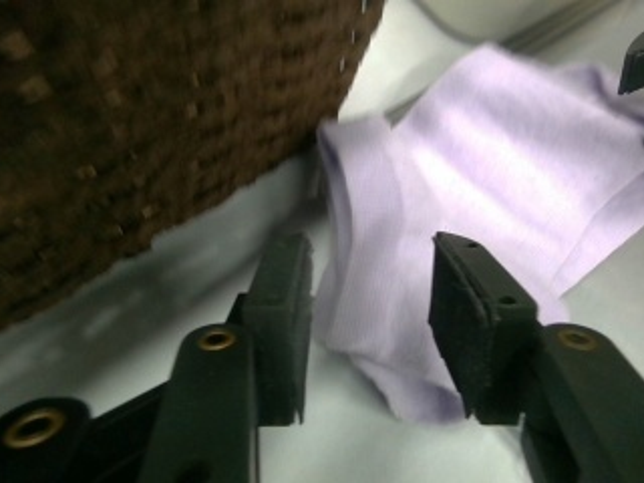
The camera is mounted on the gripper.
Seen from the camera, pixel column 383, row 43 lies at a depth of 0.20 m.
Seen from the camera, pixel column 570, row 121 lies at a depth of 0.16 m.
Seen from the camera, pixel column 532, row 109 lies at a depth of 0.17 m.
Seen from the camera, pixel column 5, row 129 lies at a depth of 0.07 m.
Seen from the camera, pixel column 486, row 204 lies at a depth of 0.16 m.
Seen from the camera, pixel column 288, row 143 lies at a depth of 0.15 m.
